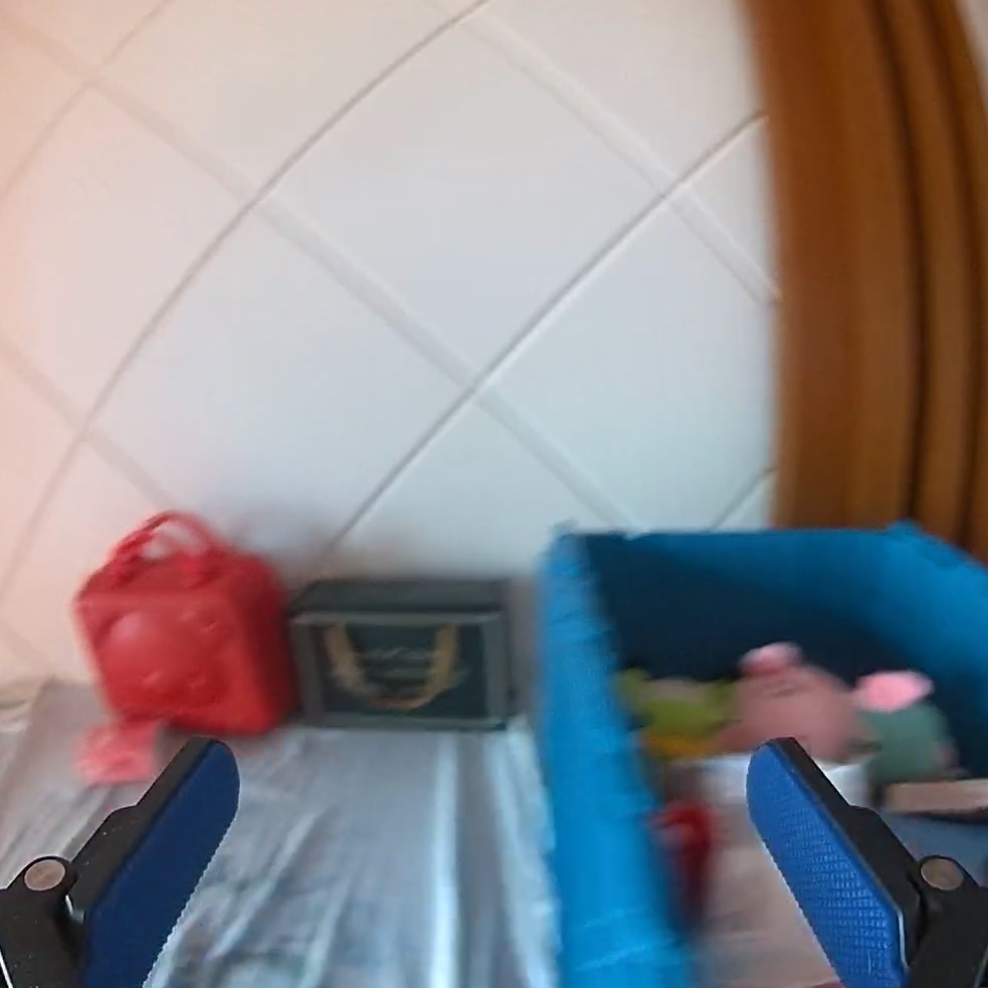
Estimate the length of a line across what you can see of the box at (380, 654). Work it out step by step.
Physical span ~ 27.6 cm
Endpoints: (294, 654), (509, 654)
Span in pixels = 509 - 294 = 215 px
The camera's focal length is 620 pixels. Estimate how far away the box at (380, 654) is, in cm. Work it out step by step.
Distance = focal length * physical span / span in pixels = 620 * 27.6 / 215 = 79.6 cm
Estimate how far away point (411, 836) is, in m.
0.600
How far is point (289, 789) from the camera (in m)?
0.671
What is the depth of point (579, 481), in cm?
88.3
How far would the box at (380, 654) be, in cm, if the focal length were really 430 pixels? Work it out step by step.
Distance = focal length * physical span / span in pixels = 430 * 27.6 / 215 = 55.2 cm
